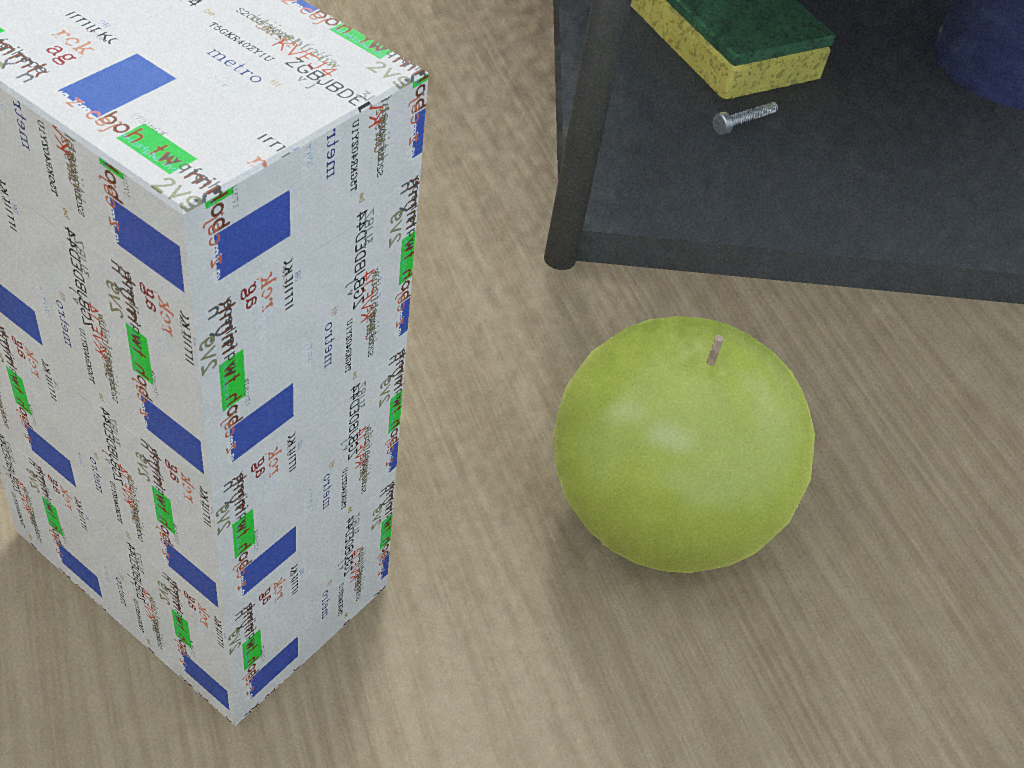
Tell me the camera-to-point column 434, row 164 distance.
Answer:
51.7 cm
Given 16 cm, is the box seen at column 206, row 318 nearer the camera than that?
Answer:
No
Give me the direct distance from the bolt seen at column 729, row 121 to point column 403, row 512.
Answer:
23.9 cm
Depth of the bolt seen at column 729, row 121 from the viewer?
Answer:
52.2 cm
